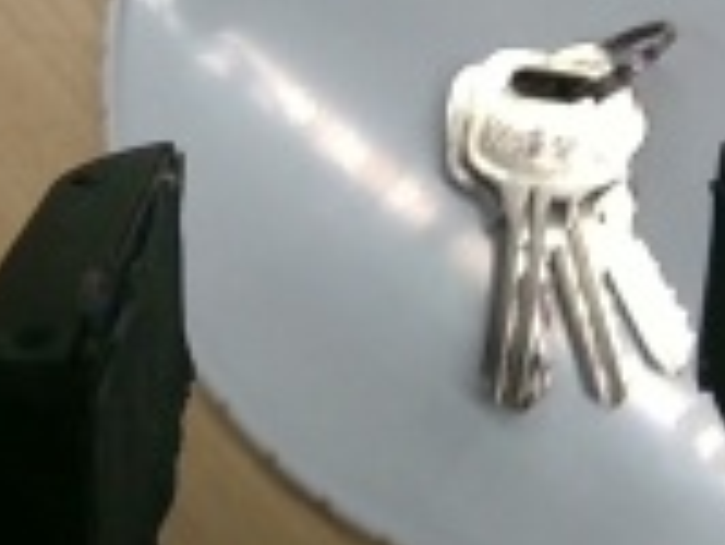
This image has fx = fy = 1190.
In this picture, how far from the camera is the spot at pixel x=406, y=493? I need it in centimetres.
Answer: 17
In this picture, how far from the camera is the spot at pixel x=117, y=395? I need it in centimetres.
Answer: 8
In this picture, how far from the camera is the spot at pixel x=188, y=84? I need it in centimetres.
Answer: 19
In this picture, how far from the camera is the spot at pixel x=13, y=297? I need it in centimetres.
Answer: 8
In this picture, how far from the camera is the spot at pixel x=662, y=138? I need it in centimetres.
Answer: 19
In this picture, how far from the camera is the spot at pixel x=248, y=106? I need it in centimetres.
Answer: 19
